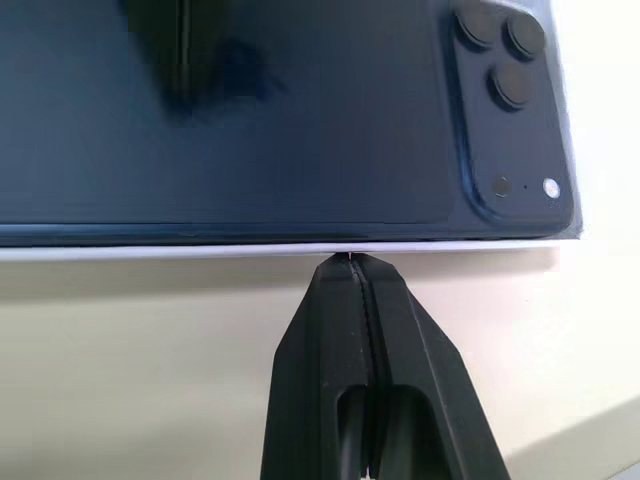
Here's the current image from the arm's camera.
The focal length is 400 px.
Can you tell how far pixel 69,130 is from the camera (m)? roughly 0.080 m
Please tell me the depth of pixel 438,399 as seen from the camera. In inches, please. roughly 2.2 in
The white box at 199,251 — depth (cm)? roughly 8.6 cm
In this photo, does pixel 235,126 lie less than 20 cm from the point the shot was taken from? yep
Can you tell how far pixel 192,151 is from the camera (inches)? roughly 3.4 in
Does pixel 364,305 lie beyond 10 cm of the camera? nope
